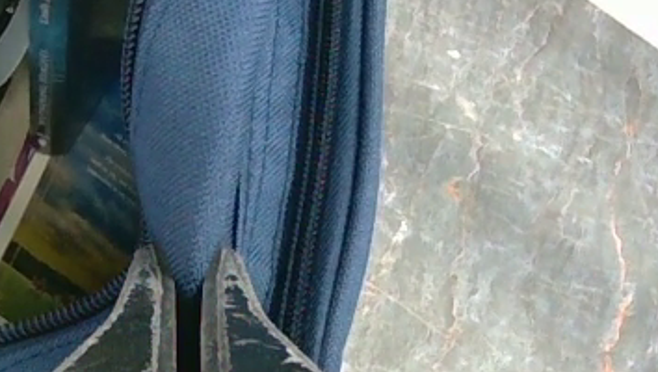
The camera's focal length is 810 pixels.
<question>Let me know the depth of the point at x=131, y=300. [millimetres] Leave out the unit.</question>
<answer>110</answer>
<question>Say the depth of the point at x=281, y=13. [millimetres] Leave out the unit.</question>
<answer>144</answer>
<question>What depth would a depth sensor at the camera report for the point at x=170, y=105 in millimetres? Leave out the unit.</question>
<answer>131</answer>
